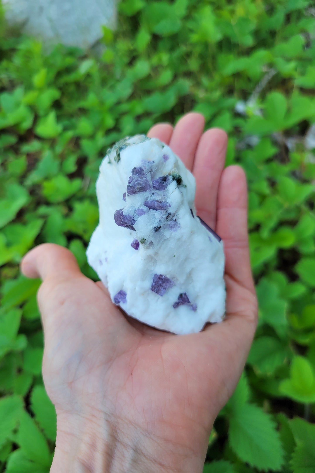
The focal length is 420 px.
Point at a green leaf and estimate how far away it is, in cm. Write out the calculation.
Pixel: (255, 438)
Edges: (237, 407), (274, 470)
Size in the image = √((274 - 237)² + (470 - 407)²) = 73 px
Actual size ≈ 5.5 cm
Depth = focal length · actual size / size in the image = 420 · 5.5 / 73 = 31.6 cm
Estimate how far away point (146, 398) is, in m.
0.285
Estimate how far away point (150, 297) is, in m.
0.321
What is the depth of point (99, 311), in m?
0.320
